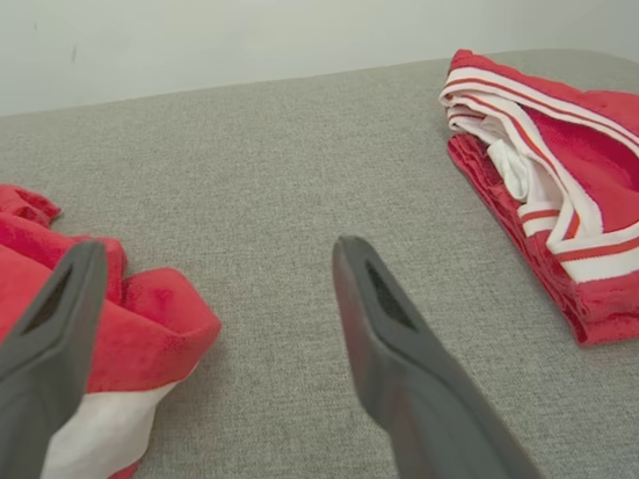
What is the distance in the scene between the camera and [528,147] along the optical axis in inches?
10.92

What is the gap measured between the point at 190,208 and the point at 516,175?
0.522ft

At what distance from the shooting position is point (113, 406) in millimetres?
165

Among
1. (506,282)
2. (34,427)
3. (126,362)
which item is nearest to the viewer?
(34,427)

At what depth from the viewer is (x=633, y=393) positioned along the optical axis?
0.210m

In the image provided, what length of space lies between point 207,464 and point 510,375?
4.45 inches

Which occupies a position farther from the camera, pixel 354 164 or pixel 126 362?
pixel 354 164

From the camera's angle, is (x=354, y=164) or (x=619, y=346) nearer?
(x=619, y=346)

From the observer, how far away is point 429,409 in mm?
80

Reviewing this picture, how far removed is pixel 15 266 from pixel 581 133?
0.868 feet

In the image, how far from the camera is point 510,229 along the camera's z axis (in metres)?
0.267

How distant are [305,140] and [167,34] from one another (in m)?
0.334

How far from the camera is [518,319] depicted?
0.235 metres

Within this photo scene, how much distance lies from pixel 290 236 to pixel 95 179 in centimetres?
13.3

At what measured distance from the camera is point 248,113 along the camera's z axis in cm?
40.0

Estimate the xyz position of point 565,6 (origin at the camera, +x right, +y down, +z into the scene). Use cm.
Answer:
(26.5, -25.5, 65.4)

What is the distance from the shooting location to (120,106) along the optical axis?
430 millimetres

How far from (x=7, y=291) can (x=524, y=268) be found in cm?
20.8

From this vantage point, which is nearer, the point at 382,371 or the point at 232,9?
the point at 382,371

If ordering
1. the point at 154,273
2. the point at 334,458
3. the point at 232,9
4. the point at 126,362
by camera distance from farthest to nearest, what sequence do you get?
the point at 232,9, the point at 154,273, the point at 334,458, the point at 126,362

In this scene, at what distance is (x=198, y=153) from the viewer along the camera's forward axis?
0.344 m

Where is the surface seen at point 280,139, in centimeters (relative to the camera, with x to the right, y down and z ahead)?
(-2.6, -6.4, 35.7)

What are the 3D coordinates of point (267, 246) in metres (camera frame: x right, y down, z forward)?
(-0.025, 0.003, 0.268)
